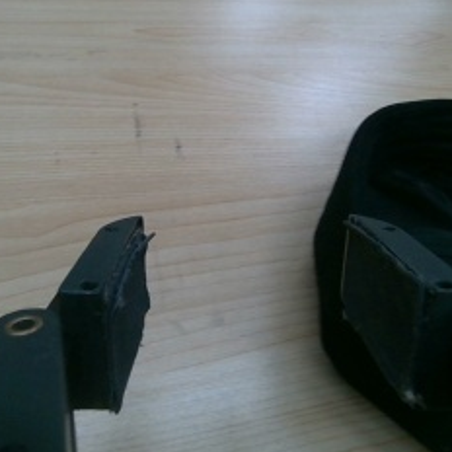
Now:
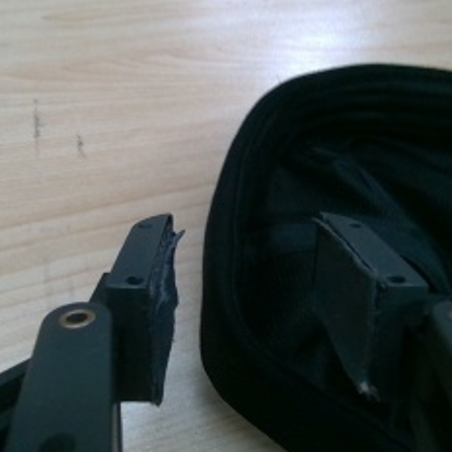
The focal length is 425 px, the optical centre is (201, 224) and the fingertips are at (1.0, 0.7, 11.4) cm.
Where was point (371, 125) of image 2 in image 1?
[448, 154]
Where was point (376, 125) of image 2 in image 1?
out of view
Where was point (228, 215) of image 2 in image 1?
[336, 220]
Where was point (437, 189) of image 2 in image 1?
out of view
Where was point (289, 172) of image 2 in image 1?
[375, 189]
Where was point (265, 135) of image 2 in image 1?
[369, 153]
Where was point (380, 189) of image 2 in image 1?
out of view
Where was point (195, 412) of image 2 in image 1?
[294, 397]
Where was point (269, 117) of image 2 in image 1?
[371, 137]
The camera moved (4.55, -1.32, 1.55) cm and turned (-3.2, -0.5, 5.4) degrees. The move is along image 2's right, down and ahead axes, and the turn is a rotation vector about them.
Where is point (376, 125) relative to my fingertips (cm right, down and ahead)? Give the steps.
In image 1: out of view, so can't triangulate
Estimated depth ≈ 19.3 cm
Right of the camera ≈ 8.1 cm
Down from the camera ≈ -4.5 cm
From the fingertips = (right, down, depth) - fingertips = (8.1, -4.5, 19.3) - (1.0, 0.7, 11.4) = (7.1, -5.2, 7.9) cm
Between the fingers? no
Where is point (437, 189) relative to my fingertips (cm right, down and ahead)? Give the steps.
In image 1: out of view, so can't triangulate
Estimated depth ≈ 17.8 cm
Right of the camera = (x - centre x) · depth / focal length = (437 - 201) · 17.8 / 425 = 9.9 cm
Down from the camera = (y - centre y) · depth / focal length = (189 - 224) · 17.8 / 425 = -1.5 cm
From the fingertips = (right, down, depth) - fingertips = (9.9, -1.5, 17.8) - (1.0, 0.7, 11.4) = (8.9, -2.2, 6.4) cm
Between the fingers? no
